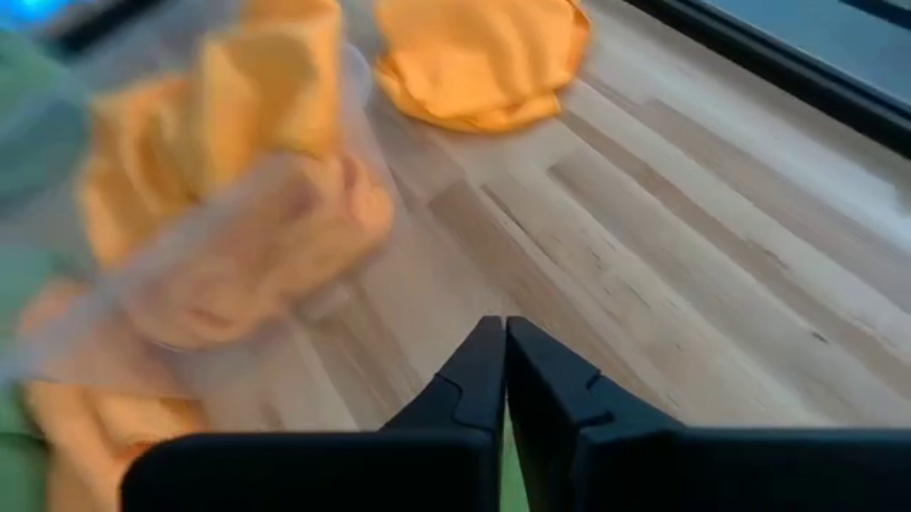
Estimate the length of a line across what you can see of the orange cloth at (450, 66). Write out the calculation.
Actual size ≈ 18.5 cm
Edge pixels: (376, 66), (577, 66)
Size in the image = 577 - 376 = 201 px
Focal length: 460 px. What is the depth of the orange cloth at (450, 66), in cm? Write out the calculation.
Depth = focal length × actual size / size in the image = 460 × 18.5 / 201 = 42.3 cm
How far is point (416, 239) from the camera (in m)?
0.367
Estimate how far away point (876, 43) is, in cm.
139.6
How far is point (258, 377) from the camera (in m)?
0.340
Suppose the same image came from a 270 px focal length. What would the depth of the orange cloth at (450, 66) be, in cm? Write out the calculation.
Depth = focal length × actual size / size in the image = 270 × 18.5 / 201 = 24.9 cm
